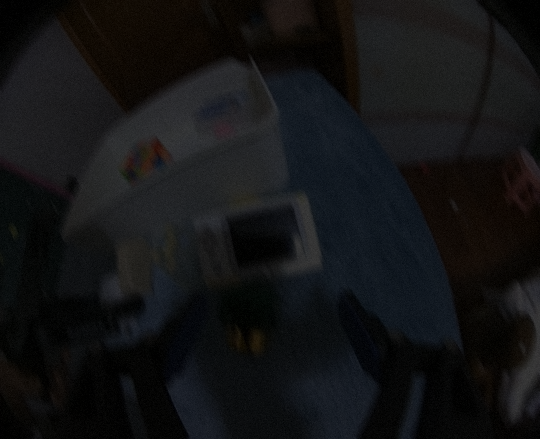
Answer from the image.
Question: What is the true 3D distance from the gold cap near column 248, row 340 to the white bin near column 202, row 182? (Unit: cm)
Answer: 12.6

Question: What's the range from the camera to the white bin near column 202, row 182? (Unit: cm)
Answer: 16.1

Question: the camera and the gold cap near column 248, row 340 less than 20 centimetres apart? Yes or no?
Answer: yes

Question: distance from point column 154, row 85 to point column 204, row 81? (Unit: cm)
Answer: 112.4

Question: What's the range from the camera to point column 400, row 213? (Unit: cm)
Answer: 15.9

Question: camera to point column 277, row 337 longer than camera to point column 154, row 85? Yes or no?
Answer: no

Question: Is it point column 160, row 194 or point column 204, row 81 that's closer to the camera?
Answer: point column 160, row 194

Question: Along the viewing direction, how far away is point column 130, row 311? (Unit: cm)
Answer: 16.3

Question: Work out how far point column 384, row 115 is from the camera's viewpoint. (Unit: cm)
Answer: 64.2

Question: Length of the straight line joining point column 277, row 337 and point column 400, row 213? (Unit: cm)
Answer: 14.7

